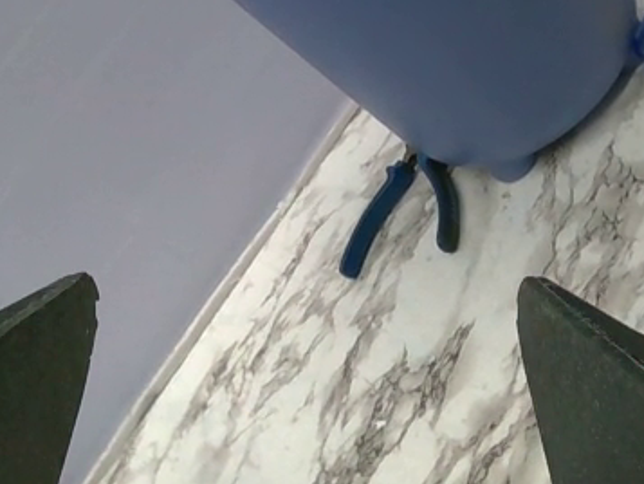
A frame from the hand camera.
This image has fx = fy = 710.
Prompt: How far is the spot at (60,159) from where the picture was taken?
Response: About 68.5 cm.

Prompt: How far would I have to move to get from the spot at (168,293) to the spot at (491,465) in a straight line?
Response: About 45.2 cm.

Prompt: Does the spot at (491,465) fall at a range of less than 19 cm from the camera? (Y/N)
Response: N.

